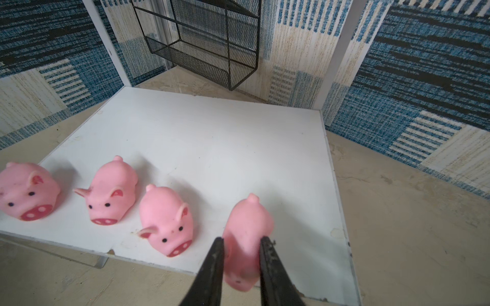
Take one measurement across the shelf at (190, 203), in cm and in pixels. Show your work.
True size: about 19.2 cm
Edge pixels: (177, 269), (213, 98)
Size in pixels = sqrt((213 - 177)^2 + (269 - 98)^2) = 175 px
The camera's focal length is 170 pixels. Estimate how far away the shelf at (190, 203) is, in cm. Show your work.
Distance = focal length * true size / size in pixels = 170 * 19.2 / 175 = 18.7 cm
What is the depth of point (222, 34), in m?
0.509
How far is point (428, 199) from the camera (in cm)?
33.9
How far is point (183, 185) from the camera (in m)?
0.159
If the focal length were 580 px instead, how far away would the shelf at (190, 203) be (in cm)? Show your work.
Distance = focal length * true size / size in pixels = 580 * 19.2 / 175 = 63.6 cm
